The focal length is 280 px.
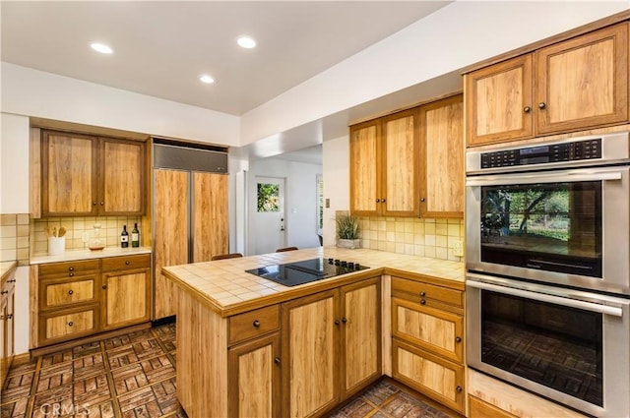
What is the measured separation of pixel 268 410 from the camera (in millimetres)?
1550

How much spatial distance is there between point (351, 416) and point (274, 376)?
30.2 inches

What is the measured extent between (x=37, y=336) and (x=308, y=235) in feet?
17.6

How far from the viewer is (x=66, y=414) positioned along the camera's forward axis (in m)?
1.94

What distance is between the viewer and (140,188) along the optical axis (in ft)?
11.8

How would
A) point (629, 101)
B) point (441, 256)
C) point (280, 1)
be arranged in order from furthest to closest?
point (441, 256) > point (280, 1) > point (629, 101)

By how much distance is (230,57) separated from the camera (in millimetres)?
2449

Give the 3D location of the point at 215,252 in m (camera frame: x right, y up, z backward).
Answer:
(-1.38, -0.60, -3.90)

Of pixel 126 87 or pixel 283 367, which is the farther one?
pixel 126 87

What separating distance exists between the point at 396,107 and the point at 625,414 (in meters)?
2.26

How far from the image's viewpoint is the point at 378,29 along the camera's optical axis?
2.05m

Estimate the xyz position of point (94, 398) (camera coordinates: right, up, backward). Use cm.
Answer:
(-166, -143, -212)

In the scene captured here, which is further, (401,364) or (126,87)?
(126,87)

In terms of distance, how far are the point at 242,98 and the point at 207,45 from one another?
111cm

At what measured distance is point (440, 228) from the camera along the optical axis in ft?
8.44

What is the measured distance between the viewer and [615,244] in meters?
1.24

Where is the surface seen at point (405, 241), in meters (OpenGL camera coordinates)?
(0.91, -0.33, -2.84)

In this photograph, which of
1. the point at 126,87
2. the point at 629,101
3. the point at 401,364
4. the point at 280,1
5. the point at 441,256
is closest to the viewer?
the point at 629,101

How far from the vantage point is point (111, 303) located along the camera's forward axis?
10.3ft

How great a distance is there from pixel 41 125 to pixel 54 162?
1.27 ft

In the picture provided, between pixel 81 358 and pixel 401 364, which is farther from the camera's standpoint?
pixel 81 358

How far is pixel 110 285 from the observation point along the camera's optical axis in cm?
313

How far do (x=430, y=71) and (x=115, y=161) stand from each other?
355 cm
